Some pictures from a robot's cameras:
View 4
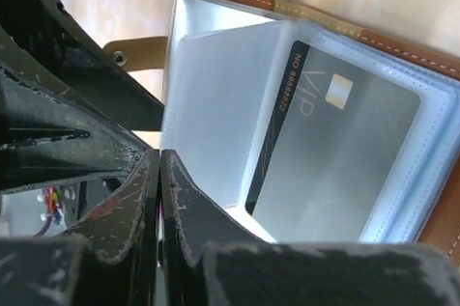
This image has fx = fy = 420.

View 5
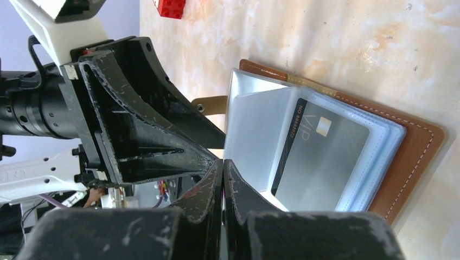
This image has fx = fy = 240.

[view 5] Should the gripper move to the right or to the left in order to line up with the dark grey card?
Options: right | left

right

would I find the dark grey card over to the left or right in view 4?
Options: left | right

right

